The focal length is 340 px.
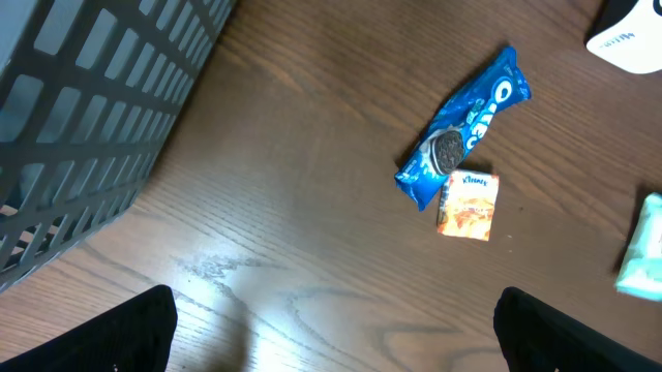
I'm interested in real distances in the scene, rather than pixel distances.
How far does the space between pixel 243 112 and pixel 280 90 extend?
45mm

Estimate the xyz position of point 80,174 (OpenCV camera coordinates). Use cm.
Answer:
(-14.6, -0.7, 19.2)

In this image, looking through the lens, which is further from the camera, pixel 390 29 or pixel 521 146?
pixel 521 146

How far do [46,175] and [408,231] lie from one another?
0.323 m

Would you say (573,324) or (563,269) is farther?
(563,269)

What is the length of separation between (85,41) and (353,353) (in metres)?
0.380

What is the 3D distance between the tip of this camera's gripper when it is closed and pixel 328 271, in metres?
0.290

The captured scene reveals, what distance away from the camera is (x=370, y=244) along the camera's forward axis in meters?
0.381

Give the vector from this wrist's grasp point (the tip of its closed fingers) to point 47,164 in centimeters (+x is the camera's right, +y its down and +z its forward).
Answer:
(-13.4, -4.4, 6.1)

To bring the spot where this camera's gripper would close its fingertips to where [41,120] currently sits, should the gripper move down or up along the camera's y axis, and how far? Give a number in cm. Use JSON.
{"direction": "up", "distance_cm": 6.1}

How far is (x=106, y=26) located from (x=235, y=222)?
239mm

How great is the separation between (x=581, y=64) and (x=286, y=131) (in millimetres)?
356

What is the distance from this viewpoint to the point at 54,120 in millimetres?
146

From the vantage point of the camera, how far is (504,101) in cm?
34.3

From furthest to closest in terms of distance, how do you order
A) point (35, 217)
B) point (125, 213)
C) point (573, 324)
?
point (125, 213) → point (35, 217) → point (573, 324)

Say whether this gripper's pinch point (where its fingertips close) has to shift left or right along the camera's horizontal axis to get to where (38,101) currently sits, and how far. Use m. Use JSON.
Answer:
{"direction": "left", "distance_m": 0.115}

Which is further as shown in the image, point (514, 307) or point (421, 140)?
point (421, 140)

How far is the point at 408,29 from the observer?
14.33 inches

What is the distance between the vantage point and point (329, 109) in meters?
0.362

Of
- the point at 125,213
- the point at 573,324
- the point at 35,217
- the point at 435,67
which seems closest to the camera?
the point at 573,324

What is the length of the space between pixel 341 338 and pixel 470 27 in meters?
0.382

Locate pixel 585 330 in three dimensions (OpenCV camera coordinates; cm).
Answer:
(5.2, 2.9, 6.8)

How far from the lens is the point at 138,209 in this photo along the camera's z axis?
0.348 m

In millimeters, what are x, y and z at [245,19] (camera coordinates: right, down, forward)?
(-90, -173, 343)

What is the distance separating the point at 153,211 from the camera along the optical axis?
350 mm

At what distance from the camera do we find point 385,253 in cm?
38.4

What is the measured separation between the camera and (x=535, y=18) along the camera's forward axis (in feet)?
1.248
